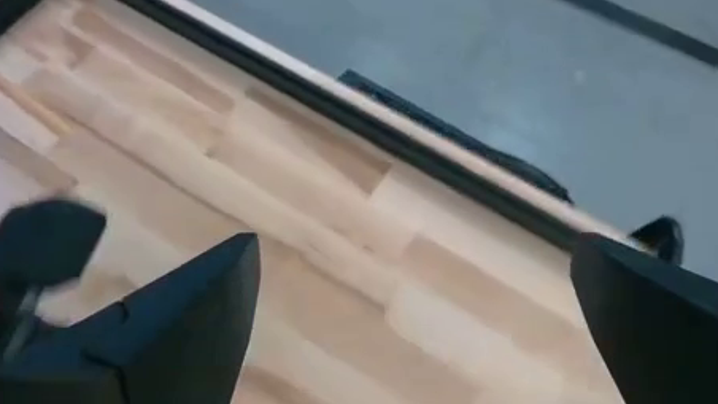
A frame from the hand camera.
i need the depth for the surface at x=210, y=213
49.7 centimetres
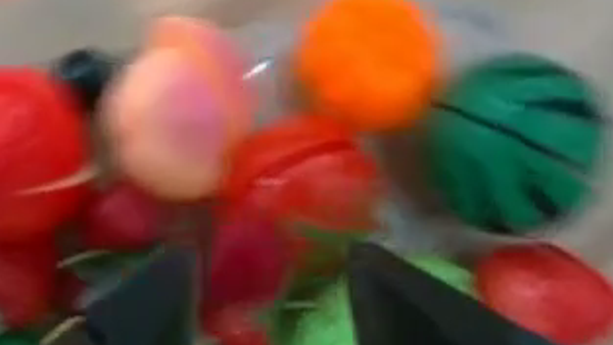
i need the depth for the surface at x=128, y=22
24.5 centimetres
